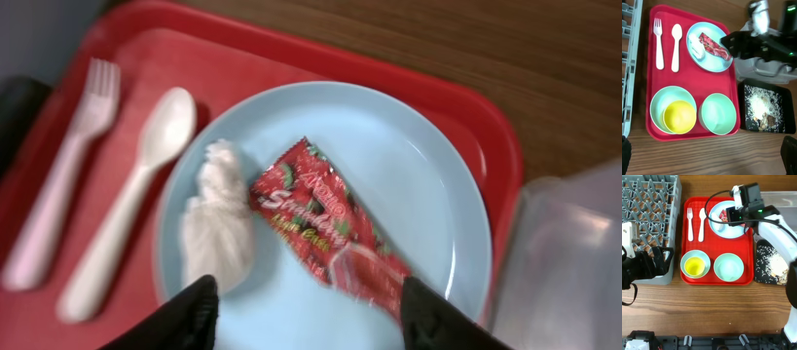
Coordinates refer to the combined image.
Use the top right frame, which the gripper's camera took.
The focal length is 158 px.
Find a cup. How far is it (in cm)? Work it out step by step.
Location: (679, 116)
Endpoints: (679, 100), (679, 134)
Size in the image = 134 - 100 = 34 px
Actual size: about 7.4 cm
Distance = focal length * actual size / size in the image = 158 * 7.4 / 34 = 34.4 cm
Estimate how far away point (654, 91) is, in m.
0.422
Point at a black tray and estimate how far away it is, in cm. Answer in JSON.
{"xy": [767, 107], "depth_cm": 61.4}
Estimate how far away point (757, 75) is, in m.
0.545
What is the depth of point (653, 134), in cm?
38.4
